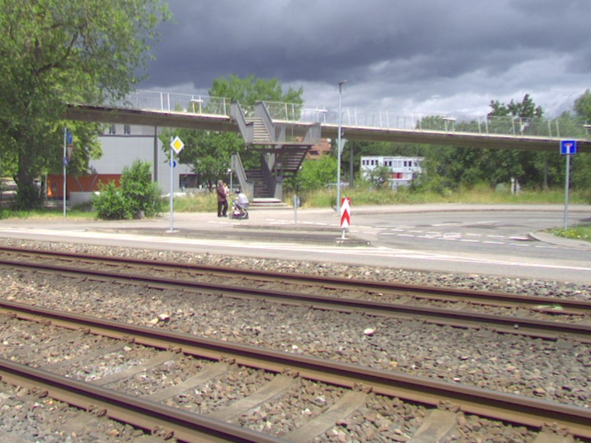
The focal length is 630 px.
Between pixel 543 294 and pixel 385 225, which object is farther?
pixel 385 225

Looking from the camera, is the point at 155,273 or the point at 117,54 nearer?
the point at 155,273

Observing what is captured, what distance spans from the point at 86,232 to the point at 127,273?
1153cm

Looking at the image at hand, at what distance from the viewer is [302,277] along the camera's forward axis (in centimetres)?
929

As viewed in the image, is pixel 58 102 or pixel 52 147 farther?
pixel 58 102

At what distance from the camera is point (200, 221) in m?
28.0

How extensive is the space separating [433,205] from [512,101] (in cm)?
3507

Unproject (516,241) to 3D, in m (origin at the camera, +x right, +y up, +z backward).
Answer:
(6.48, -0.52, -20.67)

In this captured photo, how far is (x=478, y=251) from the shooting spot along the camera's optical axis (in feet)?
51.0

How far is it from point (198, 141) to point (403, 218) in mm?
36194

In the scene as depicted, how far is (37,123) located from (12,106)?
1.47 m

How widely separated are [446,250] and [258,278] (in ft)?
23.8

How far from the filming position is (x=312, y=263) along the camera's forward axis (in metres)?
12.1

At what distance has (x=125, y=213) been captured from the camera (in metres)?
27.9

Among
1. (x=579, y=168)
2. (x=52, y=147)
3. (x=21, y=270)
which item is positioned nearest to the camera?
(x=21, y=270)

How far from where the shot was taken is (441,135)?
40.9 metres

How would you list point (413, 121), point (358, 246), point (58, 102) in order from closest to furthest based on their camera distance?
1. point (358, 246)
2. point (58, 102)
3. point (413, 121)

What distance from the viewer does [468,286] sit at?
28.8 feet

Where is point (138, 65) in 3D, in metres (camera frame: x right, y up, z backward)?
(-8.29, 8.06, -32.36)

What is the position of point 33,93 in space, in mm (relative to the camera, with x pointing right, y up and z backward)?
(-12845, 6122, -29219)

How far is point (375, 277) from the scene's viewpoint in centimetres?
943

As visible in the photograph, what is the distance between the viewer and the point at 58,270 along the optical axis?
32.0 ft

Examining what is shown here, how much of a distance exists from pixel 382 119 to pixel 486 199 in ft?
32.8
